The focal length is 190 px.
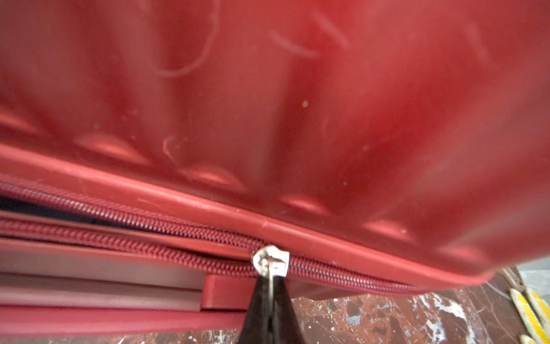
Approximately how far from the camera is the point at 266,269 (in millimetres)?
84

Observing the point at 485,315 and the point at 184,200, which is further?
the point at 485,315

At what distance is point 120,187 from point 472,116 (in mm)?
100

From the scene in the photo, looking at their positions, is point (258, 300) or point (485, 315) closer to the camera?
point (258, 300)

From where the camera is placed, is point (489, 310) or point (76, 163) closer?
point (76, 163)

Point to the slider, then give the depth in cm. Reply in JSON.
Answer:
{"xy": [271, 263], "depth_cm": 8.3}

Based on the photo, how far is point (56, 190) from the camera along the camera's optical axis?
0.216 ft

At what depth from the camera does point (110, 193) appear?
6.7 centimetres

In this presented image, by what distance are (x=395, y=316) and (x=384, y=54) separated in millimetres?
281

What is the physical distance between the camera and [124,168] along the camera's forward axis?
0.064 m

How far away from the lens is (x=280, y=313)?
6.8cm

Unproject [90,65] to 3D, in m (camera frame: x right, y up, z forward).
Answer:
(-0.042, 0.024, 0.045)

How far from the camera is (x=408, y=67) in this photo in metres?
0.041

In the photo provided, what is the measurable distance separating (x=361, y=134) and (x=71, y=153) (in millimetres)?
85

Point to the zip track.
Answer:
(342, 275)

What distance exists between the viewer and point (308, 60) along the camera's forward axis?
1.67 inches

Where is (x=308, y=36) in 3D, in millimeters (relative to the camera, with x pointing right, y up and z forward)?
(8, 27, 40)

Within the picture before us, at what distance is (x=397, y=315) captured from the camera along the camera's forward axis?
22.4 cm

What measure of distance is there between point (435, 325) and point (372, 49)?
331mm
